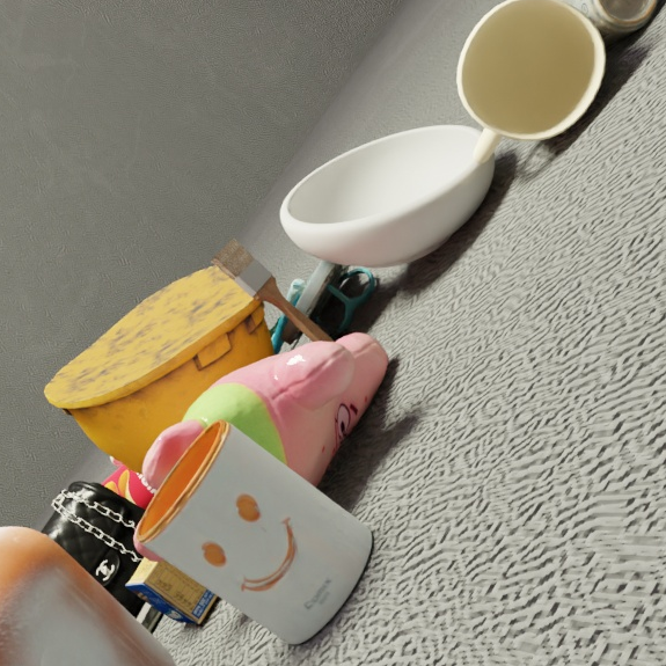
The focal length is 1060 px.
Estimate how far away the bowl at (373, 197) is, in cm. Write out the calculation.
Endpoints: (293, 243), (491, 159)
Real span ~ 17.7 cm
Span in pixels = sqrt((491 - 293)**2 + (243 - 159)**2) = 215 px
Distance from the camera = focal length * real span / span in pixels = 1060 * 17.7 / 215 = 87.3 cm
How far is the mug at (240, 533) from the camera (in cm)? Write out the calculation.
Endpoints: (166, 476), (352, 592)
Real span ~ 12.2 cm
Span in pixels = sqrt((352 - 166)**2 + (592 - 476)**2) = 219 px
Distance from the camera = focal length * real span / span in pixels = 1060 * 12.2 / 219 = 59.1 cm
